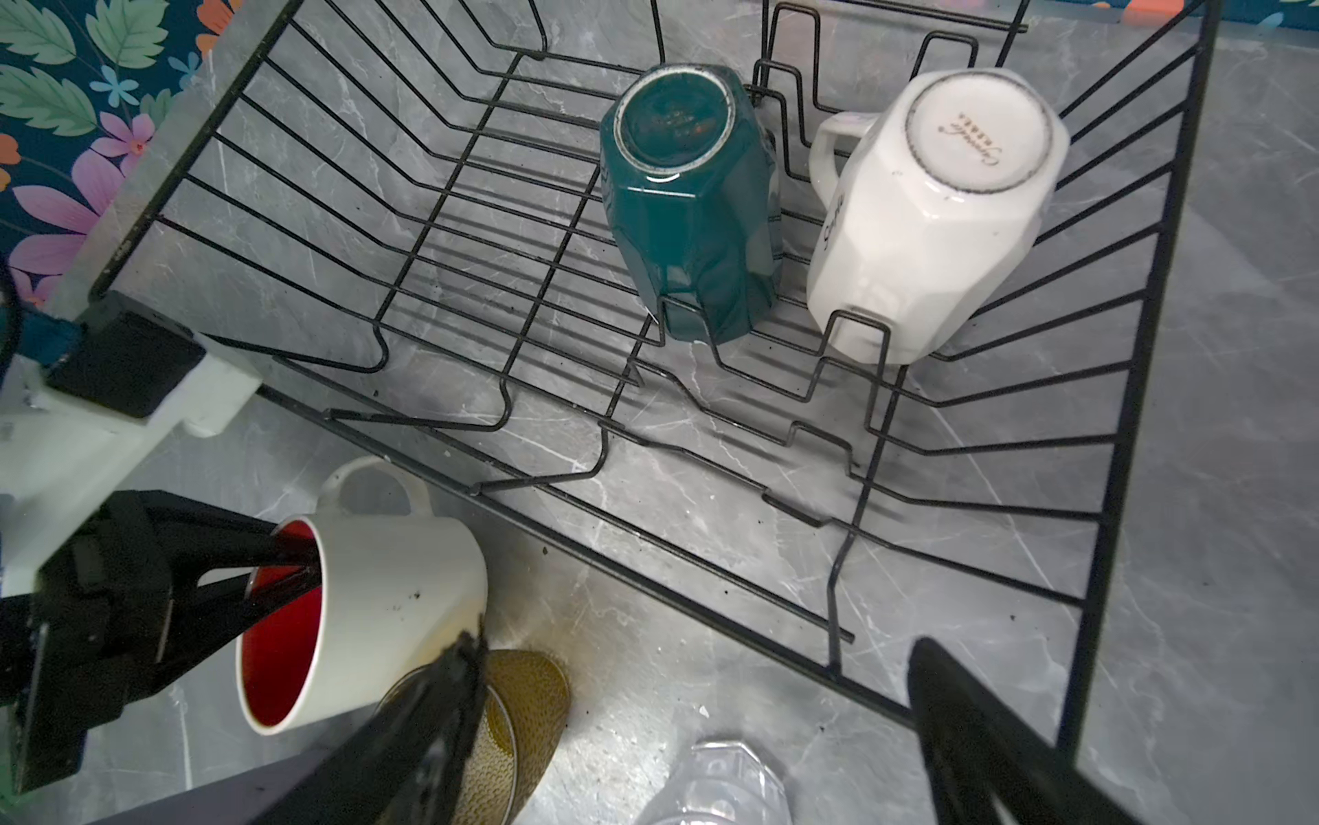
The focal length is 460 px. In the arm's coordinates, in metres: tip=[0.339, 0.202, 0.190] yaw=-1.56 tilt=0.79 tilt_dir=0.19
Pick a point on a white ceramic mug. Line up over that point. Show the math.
White ceramic mug: at (327, 654)
Where the gripper would land: (719, 621)
Gap right in the image ≈ -0.160 m
Gap up in the image ≈ -0.015 m
Image right, in the arm's axes = (cos(yaw), sin(yaw)) = (cos(-1.56), sin(-1.56)) = (0.011, -1.000)
Image up, in the arm's axes = (-sin(yaw), cos(yaw)) = (1.000, 0.011)
Move = gap right × image right + gap up × image up = -0.160 × (0.011, -1.000) + (-0.015) × (1.000, 0.011) = (-0.017, 0.160) m
Target = tip + move = (0.339, 0.202) + (-0.017, 0.160) = (0.322, 0.362) m
Length of the move = √((-0.017)² + 0.160²) = 0.161 m
Lined up to begin with (within 0.02 m)? 0.161 ≥ 0.02, so no
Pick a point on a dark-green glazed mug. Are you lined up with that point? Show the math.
Dark-green glazed mug: at (689, 170)
Where the gripper would land: (719, 621)
Gap right in the image ≈ -0.003 m
Gap up in the image ≈ 0.144 m
Image right, in the arm's axes = (cos(yaw), sin(yaw)) = (cos(-1.56), sin(-1.56)) = (0.011, -1.000)
Image up, in the arm's axes = (-sin(yaw), cos(yaw)) = (1.000, 0.011)
Move = gap right × image right + gap up × image up = -0.003 × (0.011, -1.000) + 0.144 × (1.000, 0.011) = (0.144, 0.005) m
Target = tip + move = (0.339, 0.202) + (0.144, 0.005) = (0.483, 0.207) m
Length of the move = √(0.144² + 0.005²) = 0.144 m
Lined up (within 0.02 m)? 0.144 ≥ 0.02, so no
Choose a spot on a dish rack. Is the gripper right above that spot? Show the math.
Dish rack: at (515, 290)
Where the gripper would land: (719, 621)
Gap right in the image ≈ -0.141 m
Gap up in the image ≈ 0.179 m
Image right, in the arm's axes = (cos(yaw), sin(yaw)) = (cos(-1.56), sin(-1.56)) = (0.011, -1.000)
Image up, in the arm's axes = (-sin(yaw), cos(yaw)) = (1.000, 0.011)
Move = gap right × image right + gap up × image up = -0.141 × (0.011, -1.000) + 0.179 × (1.000, 0.011) = (0.177, 0.143) m
Target = tip + move = (0.339, 0.202) + (0.177, 0.143) = (0.516, 0.345) m
Length of the move = √(0.177² + 0.143²) = 0.228 m
Lined up (within 0.02 m)? 0.228 ≥ 0.02, so no
